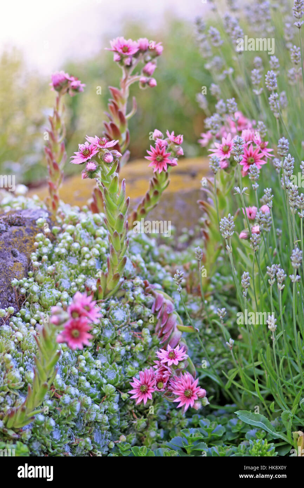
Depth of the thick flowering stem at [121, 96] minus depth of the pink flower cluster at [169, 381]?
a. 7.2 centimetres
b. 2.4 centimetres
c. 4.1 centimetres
a.
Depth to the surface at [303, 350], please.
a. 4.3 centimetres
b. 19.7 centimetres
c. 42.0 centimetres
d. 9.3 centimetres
c.
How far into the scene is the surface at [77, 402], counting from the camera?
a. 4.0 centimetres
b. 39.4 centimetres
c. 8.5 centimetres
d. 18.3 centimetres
b.
